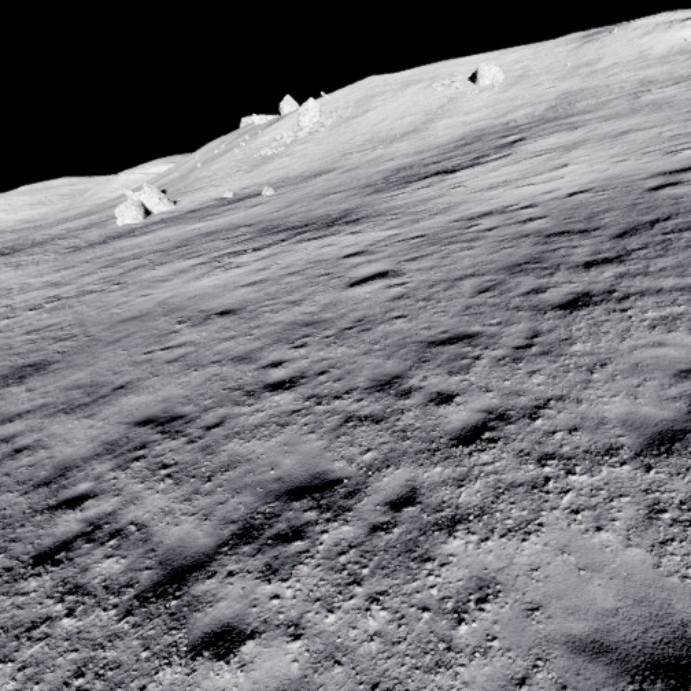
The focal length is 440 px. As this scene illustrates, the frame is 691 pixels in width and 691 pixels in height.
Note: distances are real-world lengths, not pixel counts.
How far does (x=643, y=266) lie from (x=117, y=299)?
62.3 ft

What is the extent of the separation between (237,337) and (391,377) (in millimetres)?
5336

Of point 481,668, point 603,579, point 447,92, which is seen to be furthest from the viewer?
point 447,92

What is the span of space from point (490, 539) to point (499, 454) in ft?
4.09

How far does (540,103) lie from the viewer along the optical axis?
40741 millimetres

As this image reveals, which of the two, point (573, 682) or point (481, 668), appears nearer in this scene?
point (573, 682)

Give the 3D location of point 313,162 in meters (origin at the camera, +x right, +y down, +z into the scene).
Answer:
(-3.32, -19.74, 48.22)

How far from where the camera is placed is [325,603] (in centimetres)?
423

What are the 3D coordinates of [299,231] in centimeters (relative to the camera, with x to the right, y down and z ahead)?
(-219, -562, 2195)

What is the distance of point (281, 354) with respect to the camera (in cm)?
986

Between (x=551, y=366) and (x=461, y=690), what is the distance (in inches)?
184

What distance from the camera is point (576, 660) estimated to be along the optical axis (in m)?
3.18

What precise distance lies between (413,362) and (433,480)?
3.00 metres

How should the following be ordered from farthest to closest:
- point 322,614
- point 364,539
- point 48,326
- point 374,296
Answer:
point 48,326, point 374,296, point 364,539, point 322,614

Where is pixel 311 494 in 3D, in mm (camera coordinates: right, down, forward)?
(-416, 1914, 5639)

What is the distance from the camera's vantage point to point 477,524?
14.8 feet

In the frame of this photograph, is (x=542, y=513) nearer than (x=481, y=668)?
No

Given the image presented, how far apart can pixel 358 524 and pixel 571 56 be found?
66.2m

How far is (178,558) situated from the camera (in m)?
5.32

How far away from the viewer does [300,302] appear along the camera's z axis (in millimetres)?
12714

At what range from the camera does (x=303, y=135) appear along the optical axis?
192 feet

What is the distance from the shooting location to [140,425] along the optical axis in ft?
28.5

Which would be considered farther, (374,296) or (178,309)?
(178,309)
